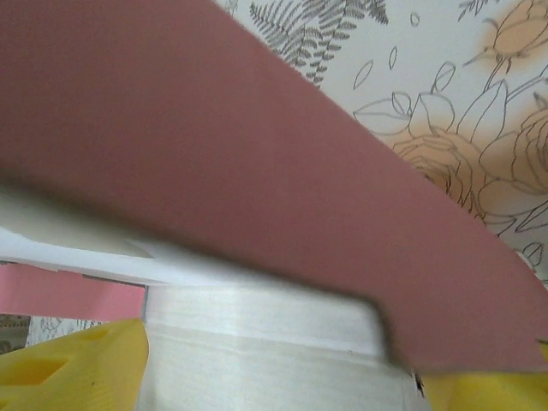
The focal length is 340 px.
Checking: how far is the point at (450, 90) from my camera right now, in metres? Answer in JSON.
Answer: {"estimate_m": 0.111}
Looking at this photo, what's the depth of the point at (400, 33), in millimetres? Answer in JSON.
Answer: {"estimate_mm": 129}
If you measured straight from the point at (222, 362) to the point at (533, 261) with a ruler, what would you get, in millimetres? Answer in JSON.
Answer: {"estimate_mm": 141}
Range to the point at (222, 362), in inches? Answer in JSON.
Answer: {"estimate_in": 6.6}
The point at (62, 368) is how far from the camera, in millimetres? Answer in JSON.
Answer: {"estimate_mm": 65}
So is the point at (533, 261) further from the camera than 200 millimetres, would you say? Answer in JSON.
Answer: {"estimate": false}
